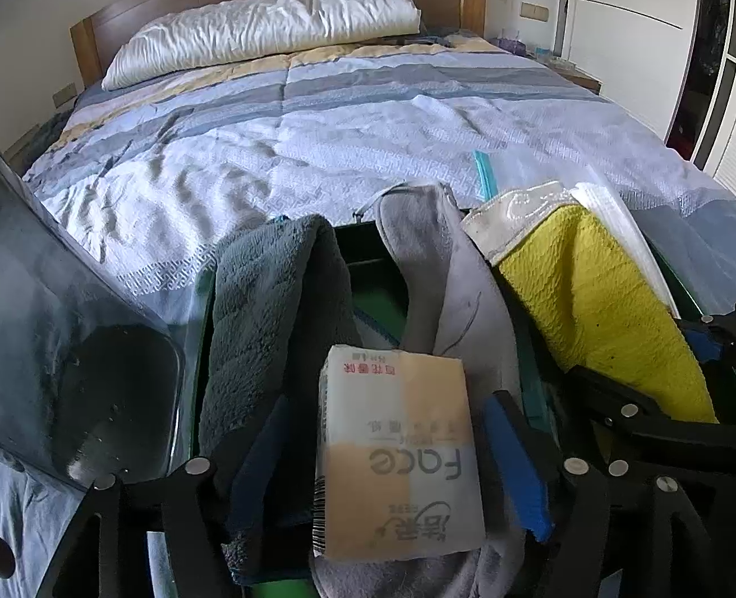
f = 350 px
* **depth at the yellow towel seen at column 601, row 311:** 131 mm
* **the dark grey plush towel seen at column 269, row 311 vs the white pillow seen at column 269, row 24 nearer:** the dark grey plush towel
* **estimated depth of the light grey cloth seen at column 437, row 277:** 179 mm
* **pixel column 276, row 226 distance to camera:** 161 mm
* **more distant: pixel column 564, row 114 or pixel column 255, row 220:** pixel column 564, row 114
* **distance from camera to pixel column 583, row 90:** 548 mm
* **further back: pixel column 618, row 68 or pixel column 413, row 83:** pixel column 618, row 68
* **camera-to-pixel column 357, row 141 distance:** 347 mm
